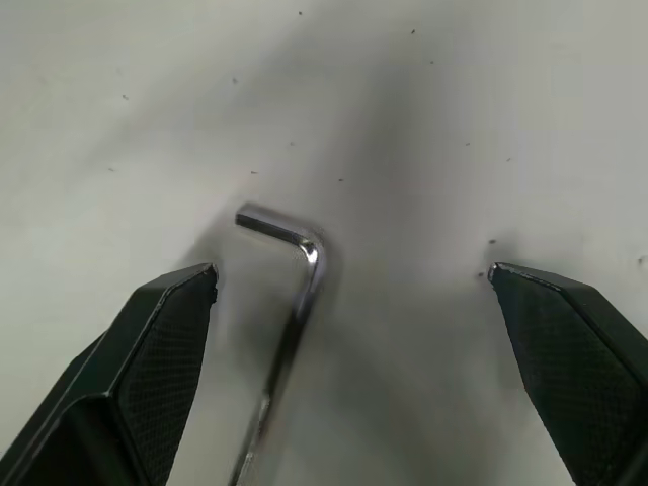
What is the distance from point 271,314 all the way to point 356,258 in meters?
0.027

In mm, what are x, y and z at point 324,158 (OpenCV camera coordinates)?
(2, -24, 114)

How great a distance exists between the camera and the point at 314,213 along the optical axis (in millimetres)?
110

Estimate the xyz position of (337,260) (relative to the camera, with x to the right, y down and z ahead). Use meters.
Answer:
(0.005, 0.005, 0.106)

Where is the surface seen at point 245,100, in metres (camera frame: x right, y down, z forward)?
(-0.022, -0.042, 0.120)

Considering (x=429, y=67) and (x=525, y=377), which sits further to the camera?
(x=429, y=67)

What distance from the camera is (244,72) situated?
122 millimetres

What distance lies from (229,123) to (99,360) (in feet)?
0.260

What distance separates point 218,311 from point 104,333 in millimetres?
41

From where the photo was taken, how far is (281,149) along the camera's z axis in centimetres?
11.5

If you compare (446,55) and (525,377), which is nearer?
(525,377)

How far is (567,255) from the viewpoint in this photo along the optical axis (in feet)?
0.338

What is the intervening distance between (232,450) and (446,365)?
0.056 metres

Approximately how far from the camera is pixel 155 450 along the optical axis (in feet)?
0.216

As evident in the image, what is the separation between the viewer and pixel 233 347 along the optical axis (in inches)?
4.04

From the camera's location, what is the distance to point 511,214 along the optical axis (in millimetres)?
107

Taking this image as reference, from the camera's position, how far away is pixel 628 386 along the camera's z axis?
59 mm

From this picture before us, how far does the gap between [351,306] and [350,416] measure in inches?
1.06

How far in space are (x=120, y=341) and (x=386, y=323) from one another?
63 mm

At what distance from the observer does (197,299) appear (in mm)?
87
